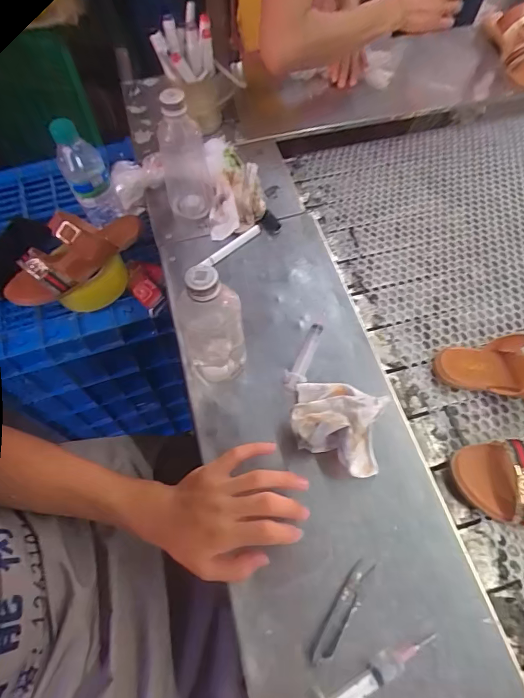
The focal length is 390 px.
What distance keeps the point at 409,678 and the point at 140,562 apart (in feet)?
1.02

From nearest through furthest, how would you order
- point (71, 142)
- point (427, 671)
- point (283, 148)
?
point (427, 671)
point (71, 142)
point (283, 148)

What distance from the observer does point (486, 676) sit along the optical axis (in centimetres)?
36.5

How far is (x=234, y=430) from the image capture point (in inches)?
18.63

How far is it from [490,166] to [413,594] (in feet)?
2.36

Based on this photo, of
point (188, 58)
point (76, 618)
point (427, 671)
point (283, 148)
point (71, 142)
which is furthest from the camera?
point (283, 148)

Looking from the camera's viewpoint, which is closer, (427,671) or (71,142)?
(427,671)

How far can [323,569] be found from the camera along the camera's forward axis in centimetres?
40.1

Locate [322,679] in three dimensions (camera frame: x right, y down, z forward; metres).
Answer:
(0.056, 0.306, 0.365)

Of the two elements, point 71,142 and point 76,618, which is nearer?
point 76,618

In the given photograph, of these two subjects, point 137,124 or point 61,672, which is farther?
point 137,124

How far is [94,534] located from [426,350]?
18.90 inches

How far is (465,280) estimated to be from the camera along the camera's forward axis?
0.60 metres

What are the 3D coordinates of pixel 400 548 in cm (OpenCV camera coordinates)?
(14.2, 20.5, 40.5)

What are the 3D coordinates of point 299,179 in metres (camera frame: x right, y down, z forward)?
(0.068, -0.310, 0.720)

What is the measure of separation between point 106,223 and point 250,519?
559 mm

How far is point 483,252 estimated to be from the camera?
2.061ft

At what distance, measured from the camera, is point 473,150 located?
746mm

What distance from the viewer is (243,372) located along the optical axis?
503mm

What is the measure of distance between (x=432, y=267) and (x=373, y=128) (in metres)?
0.33

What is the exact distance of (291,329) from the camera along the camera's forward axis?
20.56 inches

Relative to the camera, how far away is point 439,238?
64.8 cm

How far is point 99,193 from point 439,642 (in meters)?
0.70
